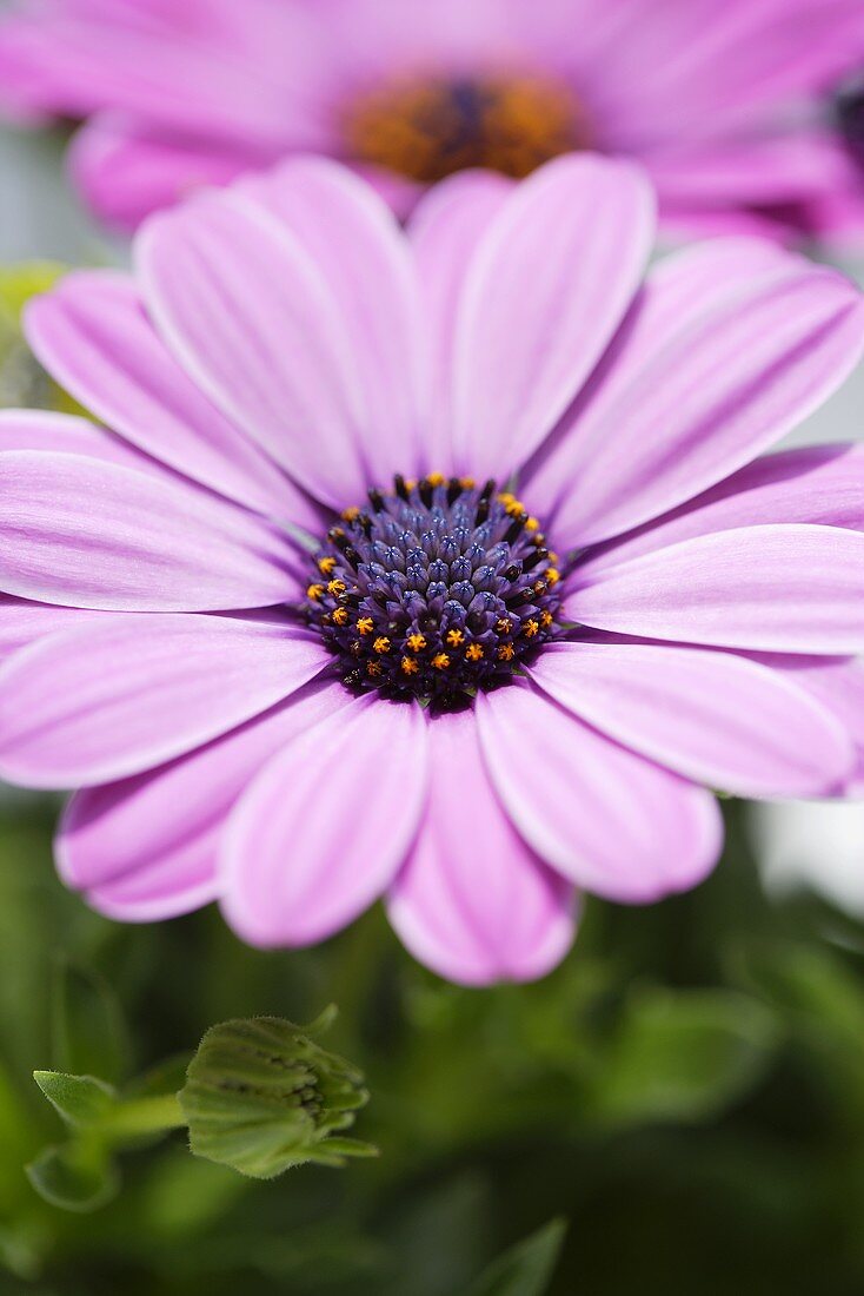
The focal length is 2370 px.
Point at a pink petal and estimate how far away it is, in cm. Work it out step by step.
Position in the image: (360, 296)
Endpoints: (311, 158), (420, 467)
Apparent size = √((420 - 311)² + (467 - 158)²) = 328 px
True size ≈ 1.9 cm
Depth = focal length × true size / apparent size = 2370 × 1.9 / 328 = 13.7 cm
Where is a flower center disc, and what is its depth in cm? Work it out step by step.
Position in the image: (433, 590)
Endpoints: (311, 623), (555, 559)
Apparent size = √((555 - 311)² + (623 - 559)²) = 252 px
True size ≈ 1.4 cm
Depth = focal length × true size / apparent size = 2370 × 1.4 / 252 = 13.2 cm
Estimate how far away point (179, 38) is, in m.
0.182
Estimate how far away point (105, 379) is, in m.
0.130
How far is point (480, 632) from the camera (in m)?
0.133
